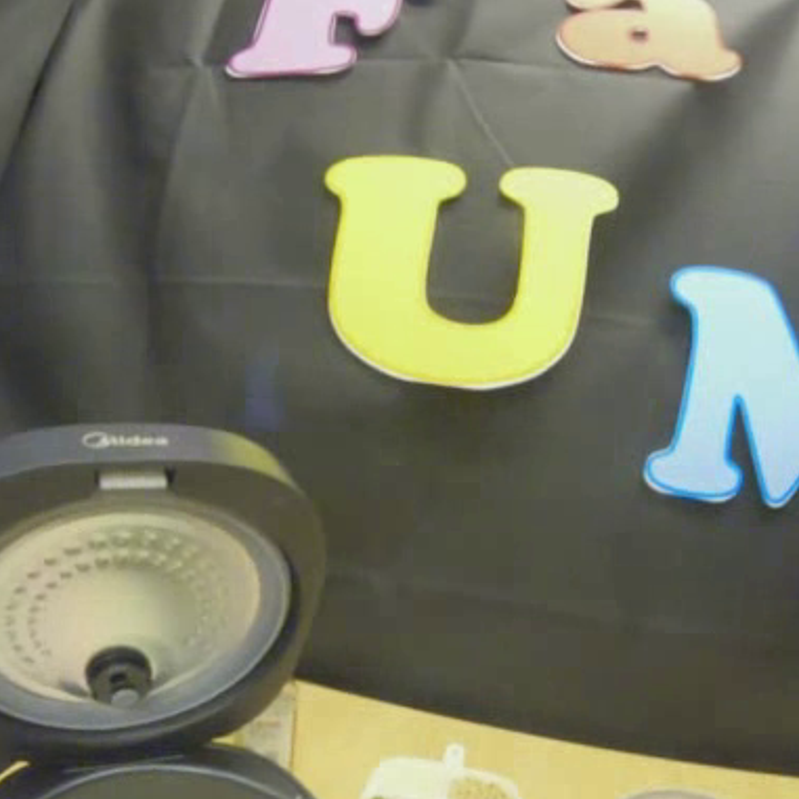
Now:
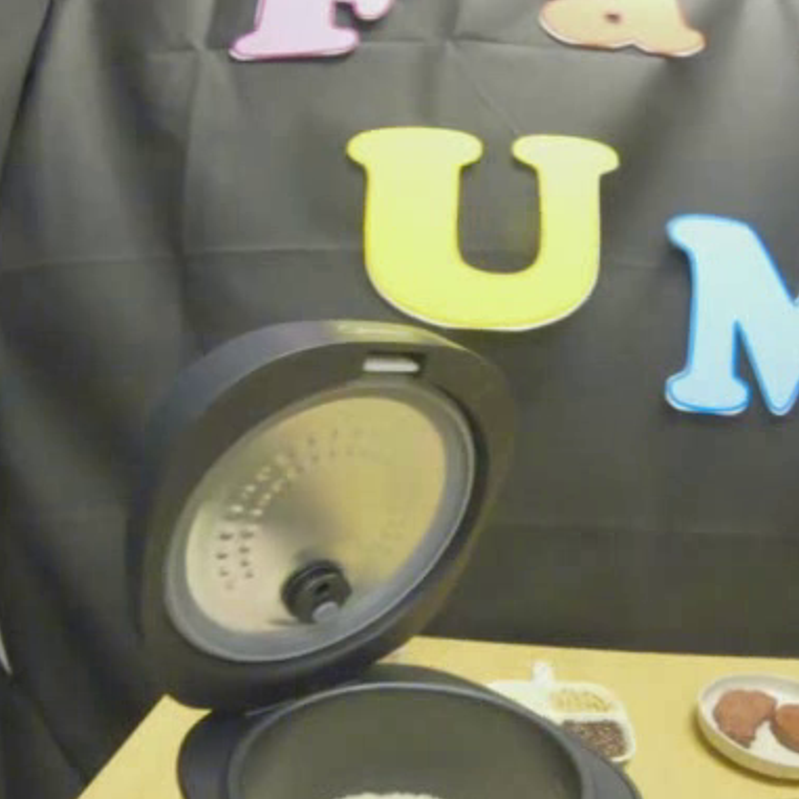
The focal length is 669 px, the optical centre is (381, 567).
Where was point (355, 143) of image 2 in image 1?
[333, 171]
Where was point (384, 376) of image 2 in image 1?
[130, 483]
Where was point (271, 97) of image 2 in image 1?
[259, 118]
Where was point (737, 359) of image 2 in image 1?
[732, 439]
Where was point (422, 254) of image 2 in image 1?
[386, 298]
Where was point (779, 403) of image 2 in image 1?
[776, 493]
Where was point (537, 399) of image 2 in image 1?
[498, 466]
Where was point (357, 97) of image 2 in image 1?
[346, 120]
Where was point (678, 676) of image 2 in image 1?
[605, 780]
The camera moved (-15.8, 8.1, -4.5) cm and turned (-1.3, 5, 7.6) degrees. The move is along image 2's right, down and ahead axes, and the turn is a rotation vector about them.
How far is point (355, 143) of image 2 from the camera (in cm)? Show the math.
Match in image 1: (333, 171)
Lens distortion: too large to triangulate
Depth by eye ≈ 73.5 cm
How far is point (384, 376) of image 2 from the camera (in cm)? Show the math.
Match in image 1: (130, 483)
Lens distortion: too large to triangulate
Depth by eye ≈ 34.4 cm
